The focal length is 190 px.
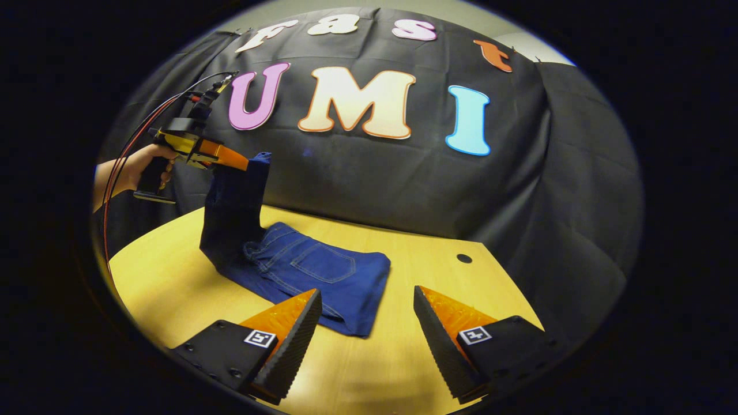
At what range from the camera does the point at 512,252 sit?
0.727 meters

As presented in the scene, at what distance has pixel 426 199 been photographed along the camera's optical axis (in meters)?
0.638

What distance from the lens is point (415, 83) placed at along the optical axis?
0.475m

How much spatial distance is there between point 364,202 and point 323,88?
0.499 m

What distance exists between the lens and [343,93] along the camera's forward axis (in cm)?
50.2

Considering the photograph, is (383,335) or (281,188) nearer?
(383,335)

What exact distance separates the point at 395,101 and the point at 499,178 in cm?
51.0

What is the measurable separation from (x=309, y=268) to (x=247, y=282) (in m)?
0.149

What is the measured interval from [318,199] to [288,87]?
51.9cm

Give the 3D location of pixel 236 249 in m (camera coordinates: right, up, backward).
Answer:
(-0.319, -0.101, -0.350)

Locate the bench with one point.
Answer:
(403, 357)

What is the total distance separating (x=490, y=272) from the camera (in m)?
0.470

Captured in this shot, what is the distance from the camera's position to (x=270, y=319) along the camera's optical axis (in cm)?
8.2

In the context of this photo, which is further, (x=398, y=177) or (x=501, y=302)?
(x=398, y=177)

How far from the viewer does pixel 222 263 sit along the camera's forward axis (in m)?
0.311

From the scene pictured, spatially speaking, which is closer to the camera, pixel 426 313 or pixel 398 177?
pixel 426 313

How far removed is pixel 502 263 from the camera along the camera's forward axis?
761 millimetres

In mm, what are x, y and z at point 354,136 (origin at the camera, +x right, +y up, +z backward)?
(-49, 282, -565)
